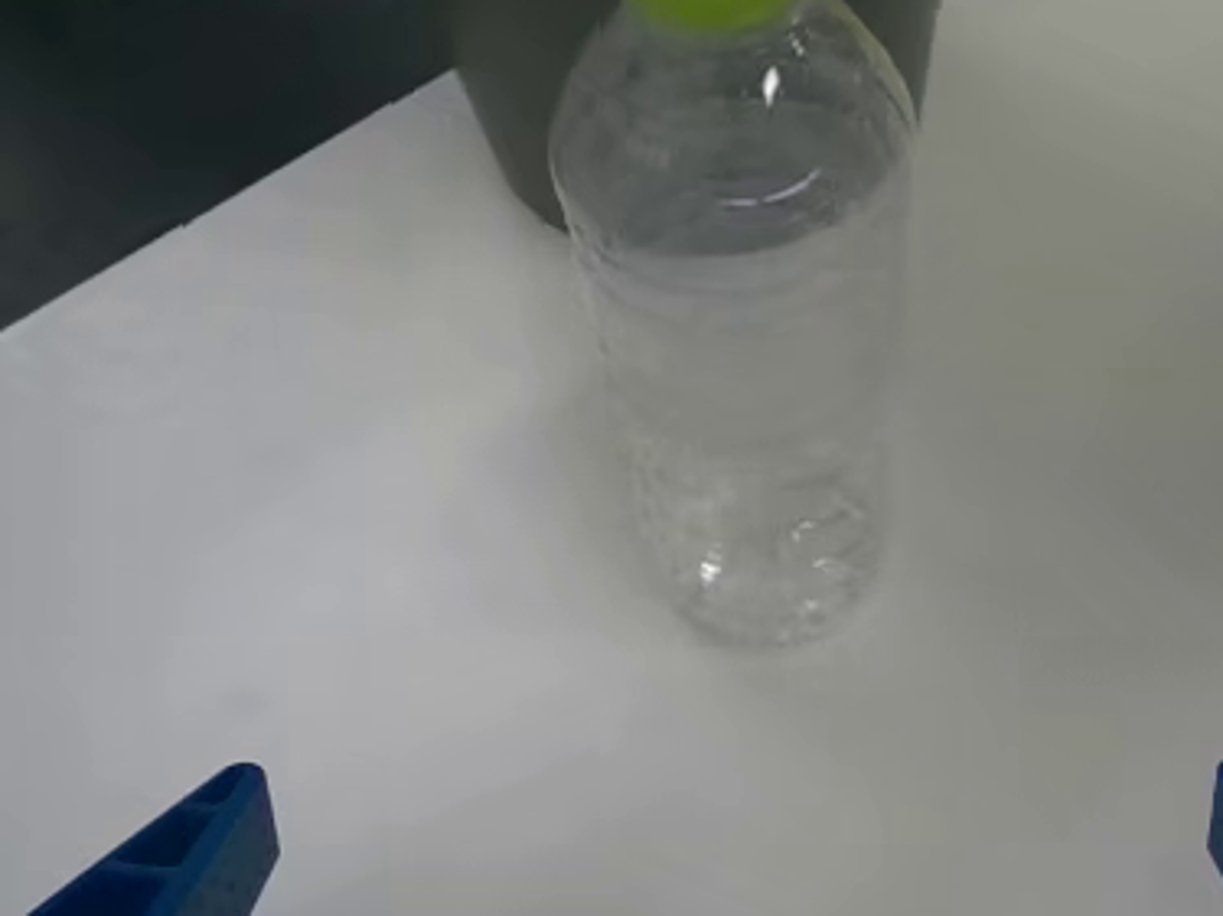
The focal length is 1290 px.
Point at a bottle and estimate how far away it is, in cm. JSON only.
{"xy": [732, 184], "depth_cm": 21.1}
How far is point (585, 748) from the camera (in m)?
0.33
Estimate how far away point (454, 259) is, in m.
0.43
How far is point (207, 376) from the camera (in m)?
0.41
